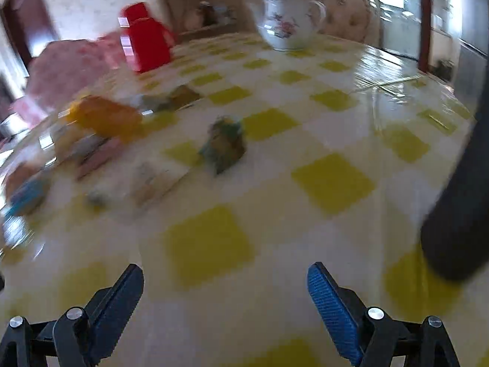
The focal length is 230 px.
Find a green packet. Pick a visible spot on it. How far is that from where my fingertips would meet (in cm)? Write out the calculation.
Where the fingertips would meet: pixel (228, 268), depth ≈ 12.9 cm
Green packet: pixel (225, 142), depth ≈ 19.5 cm
Ahead = object depth − fingertip depth = 19.5 − 12.9 = 6.6 cm
Right of the fingertips ≈ -0.1 cm
Down from the fingertips ≈ -9.1 cm
Distance = √(ahead² + right² + down²) = √(6.6² + (-0.1)² + (-9.1)²) = 11.2 cm
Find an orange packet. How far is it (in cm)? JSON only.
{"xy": [106, 116], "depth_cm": 26.1}
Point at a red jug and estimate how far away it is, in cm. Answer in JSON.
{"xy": [147, 40], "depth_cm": 51.9}
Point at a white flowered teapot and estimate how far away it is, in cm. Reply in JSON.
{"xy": [287, 25], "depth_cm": 37.8}
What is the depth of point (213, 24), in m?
1.010
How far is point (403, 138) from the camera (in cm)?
18.9
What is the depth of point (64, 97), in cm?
92.6
